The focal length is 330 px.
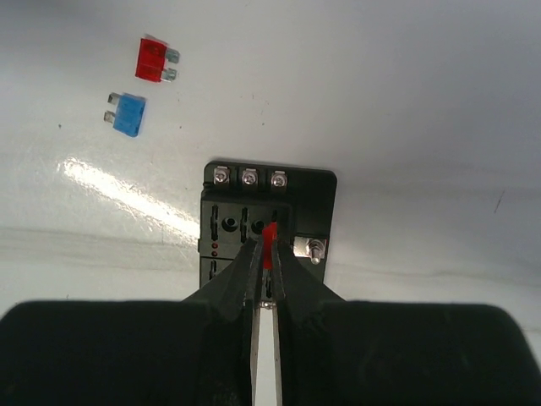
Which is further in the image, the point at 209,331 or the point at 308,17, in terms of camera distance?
the point at 308,17

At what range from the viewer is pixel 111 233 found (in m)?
0.197

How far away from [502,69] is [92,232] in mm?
235

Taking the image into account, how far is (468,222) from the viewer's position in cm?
18.0

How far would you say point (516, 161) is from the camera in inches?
6.64

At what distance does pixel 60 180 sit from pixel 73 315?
18.8 cm

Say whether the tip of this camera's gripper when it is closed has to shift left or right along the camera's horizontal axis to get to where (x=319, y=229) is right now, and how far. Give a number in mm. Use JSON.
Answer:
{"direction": "right", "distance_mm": 31}

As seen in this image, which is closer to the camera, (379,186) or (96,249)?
(379,186)

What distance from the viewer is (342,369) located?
30mm

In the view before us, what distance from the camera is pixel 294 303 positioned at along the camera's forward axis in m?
0.076

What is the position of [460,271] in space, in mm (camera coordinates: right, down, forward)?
(108, 38, 190)

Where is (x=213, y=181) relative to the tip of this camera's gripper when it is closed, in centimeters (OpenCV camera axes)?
(-2.6, -3.1, 2.9)

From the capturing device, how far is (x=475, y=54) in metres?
0.155

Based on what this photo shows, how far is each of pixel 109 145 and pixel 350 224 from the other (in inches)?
5.49

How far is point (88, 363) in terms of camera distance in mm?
30

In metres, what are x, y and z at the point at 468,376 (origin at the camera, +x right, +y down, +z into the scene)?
(0.018, 0.016, 0.030)

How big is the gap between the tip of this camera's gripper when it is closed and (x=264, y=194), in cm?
3.5

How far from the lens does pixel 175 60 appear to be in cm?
16.4

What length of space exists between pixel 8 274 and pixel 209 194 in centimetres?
15.1

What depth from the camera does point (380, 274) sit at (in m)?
0.193

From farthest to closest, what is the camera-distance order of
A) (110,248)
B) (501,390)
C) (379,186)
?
1. (110,248)
2. (379,186)
3. (501,390)

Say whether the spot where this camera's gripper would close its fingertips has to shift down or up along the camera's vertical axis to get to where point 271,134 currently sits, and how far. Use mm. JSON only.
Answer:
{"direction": "up", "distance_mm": 55}

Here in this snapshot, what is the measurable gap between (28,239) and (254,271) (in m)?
0.176

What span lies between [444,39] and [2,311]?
30.7 cm

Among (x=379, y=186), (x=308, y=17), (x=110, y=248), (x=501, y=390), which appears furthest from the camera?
(x=110, y=248)

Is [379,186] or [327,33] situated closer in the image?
[327,33]

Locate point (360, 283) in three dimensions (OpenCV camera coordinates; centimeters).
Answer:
(5.2, 4.6, 19.6)
